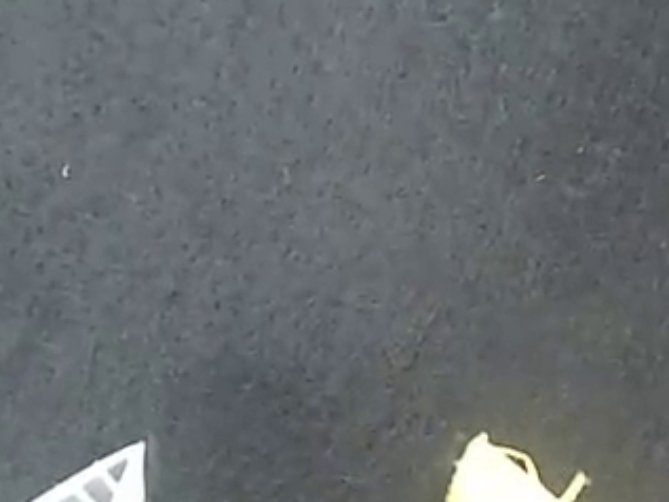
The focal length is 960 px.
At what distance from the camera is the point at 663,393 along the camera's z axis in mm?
180

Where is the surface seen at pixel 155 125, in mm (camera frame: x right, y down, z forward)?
(-28, -20, 150)

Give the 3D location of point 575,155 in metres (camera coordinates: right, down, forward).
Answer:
(0.041, -0.016, 0.172)

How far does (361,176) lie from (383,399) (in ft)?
0.12

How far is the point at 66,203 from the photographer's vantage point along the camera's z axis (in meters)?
0.15

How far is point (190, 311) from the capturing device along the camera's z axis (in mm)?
153

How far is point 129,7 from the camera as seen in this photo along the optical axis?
14.8cm

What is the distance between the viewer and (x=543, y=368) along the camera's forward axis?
6.78 inches

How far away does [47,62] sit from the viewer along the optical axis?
0.475 feet

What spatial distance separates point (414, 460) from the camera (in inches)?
6.52

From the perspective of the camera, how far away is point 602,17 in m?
0.17

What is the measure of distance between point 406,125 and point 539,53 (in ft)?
0.09

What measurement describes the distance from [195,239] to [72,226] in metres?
0.02

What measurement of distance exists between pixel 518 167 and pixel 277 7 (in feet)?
0.16

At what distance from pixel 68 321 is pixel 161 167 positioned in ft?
0.09

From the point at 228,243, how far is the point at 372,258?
0.03 m

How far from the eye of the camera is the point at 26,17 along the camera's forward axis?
0.471 ft

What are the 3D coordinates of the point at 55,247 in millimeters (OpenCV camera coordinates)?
(-43, -1, 146)
